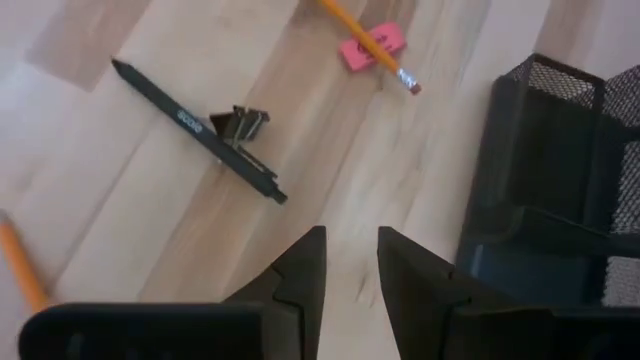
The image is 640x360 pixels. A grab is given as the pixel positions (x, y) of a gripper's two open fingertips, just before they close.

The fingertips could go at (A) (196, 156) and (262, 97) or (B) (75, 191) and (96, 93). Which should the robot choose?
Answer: A

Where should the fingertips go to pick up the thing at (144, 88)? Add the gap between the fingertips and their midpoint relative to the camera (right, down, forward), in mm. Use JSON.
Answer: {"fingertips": [[211, 196], [220, 99]], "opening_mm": 62, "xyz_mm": [-65, -21, 199]}

